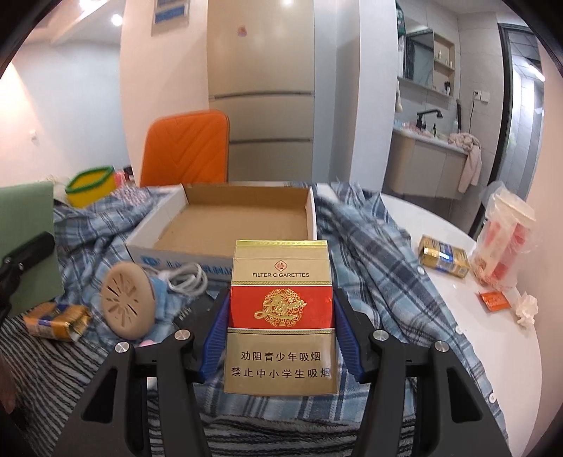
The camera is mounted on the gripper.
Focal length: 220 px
From the camera's point of view, is the surface at (x=329, y=293) more than 15 cm away? Return a boolean.
false
Is the surface at (x=187, y=121) nearer the camera than the surface at (x=306, y=153), or is it the reverse?
the surface at (x=187, y=121)
Now determine: the surface at (x=254, y=368) or the surface at (x=425, y=117), which is farther from the camera?
the surface at (x=425, y=117)
Depth reading at the surface at (x=384, y=315)? [centimetres] No need to be exact.
19 cm
In this photo, does the surface at (x=291, y=222) lie less than 60 cm from the point the shot was taken from? Return a boolean.
true
Give an estimate of the distance between the surface at (x=254, y=368) and the surface at (x=291, y=222). [centimetres] No need to be exact.
27 cm
Distance between the surface at (x=425, y=117) and the surface at (x=384, y=315) please
[centimetres] No need to be exact.
186 cm
